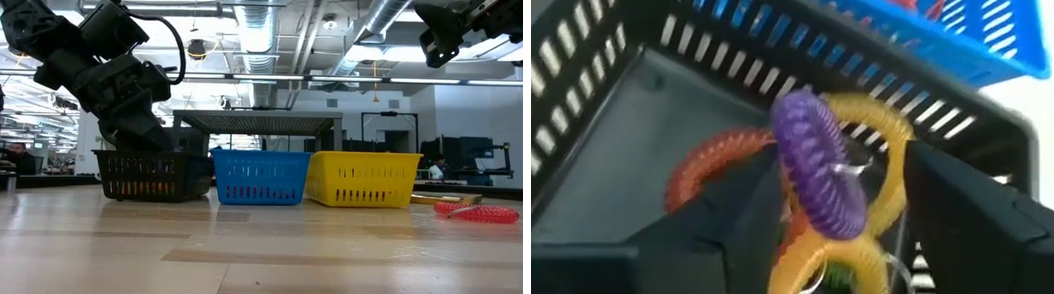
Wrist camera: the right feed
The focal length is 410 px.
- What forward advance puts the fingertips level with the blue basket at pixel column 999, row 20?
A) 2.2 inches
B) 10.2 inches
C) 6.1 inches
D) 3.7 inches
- D) 3.7 inches
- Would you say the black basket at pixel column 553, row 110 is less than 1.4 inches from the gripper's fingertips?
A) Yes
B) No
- B) No
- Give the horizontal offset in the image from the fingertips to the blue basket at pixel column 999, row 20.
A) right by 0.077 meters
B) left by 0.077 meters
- A) right by 0.077 meters
